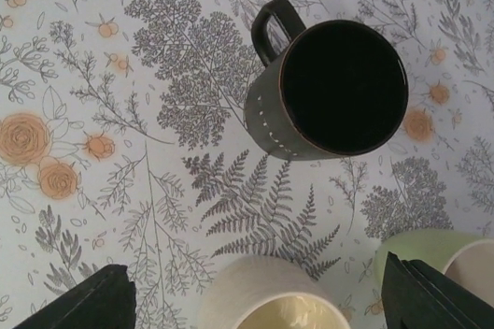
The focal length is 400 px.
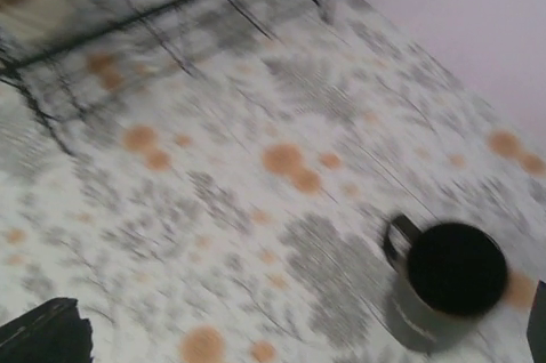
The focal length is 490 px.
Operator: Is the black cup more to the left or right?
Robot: right
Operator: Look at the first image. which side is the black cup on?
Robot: right
